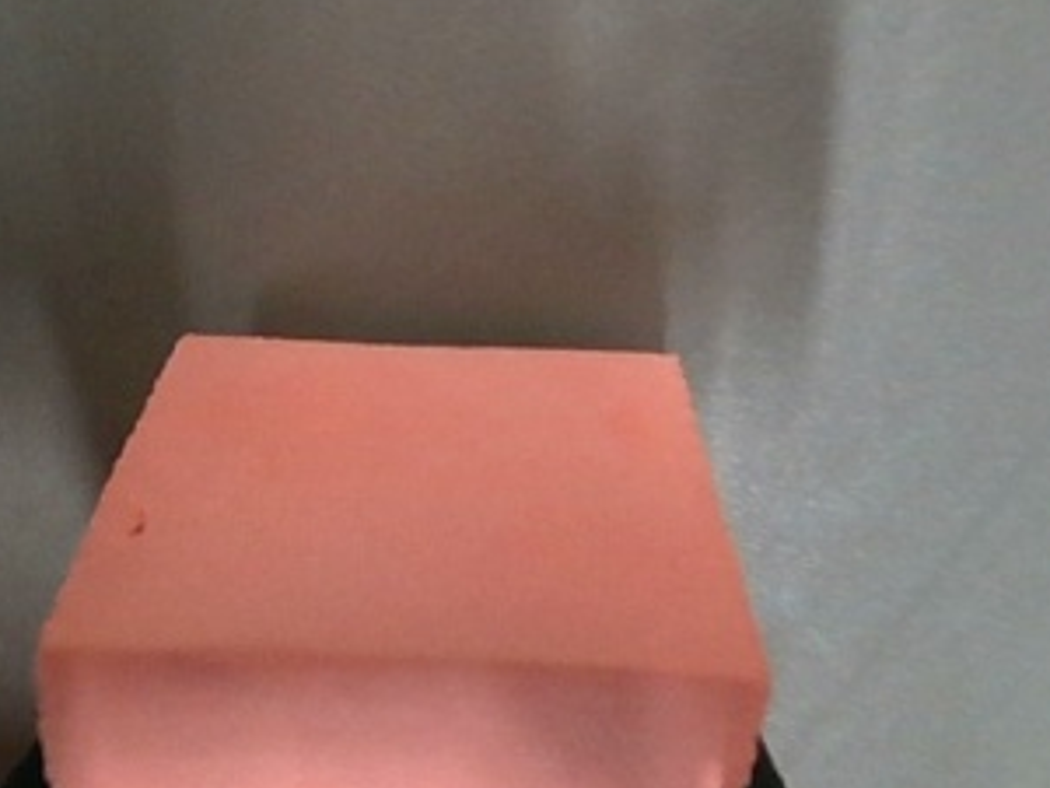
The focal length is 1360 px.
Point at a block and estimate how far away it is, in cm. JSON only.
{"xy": [404, 660], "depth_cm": 11.0}
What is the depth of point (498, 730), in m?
0.112
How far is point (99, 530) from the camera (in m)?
0.123
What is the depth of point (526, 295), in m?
0.169
